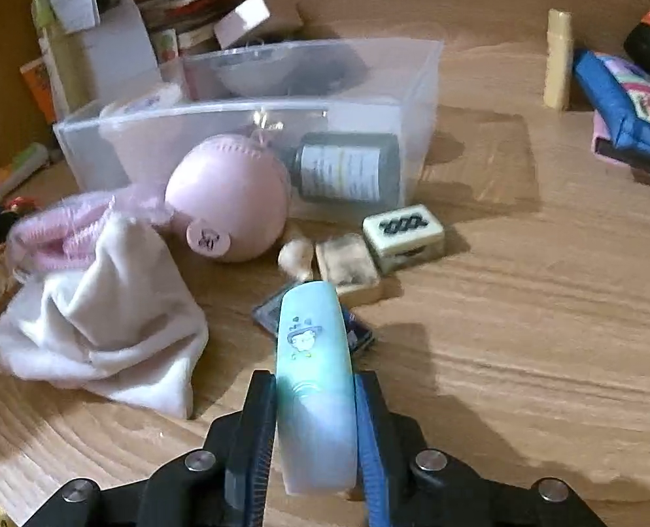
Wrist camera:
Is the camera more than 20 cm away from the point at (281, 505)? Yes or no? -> No
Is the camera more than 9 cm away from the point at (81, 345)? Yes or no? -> Yes
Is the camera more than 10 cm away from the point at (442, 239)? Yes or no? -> Yes
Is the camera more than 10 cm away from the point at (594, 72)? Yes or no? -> Yes
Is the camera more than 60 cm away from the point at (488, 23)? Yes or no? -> No
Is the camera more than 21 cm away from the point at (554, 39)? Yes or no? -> Yes
